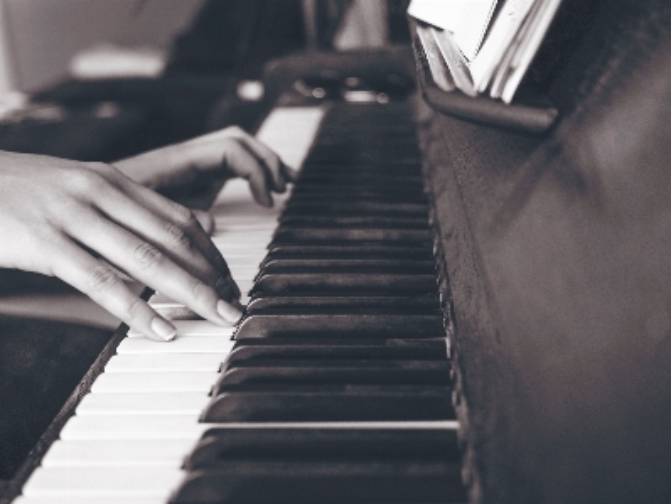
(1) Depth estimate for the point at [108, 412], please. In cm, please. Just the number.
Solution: 44.6
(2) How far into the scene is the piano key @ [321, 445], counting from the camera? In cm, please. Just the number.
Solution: 41.2
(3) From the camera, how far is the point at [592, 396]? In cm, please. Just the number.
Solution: 40.2
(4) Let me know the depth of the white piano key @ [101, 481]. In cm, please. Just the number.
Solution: 40.9
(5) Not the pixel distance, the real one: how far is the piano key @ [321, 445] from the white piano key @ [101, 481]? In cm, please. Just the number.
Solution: 7.9
